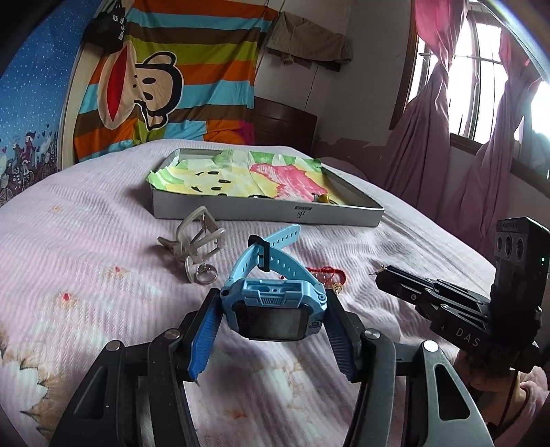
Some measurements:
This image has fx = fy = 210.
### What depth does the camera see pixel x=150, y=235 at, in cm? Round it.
18 cm.

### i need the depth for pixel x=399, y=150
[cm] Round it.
94 cm.

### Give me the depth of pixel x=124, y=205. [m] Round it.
0.19 m.

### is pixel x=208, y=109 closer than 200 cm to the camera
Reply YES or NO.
YES.

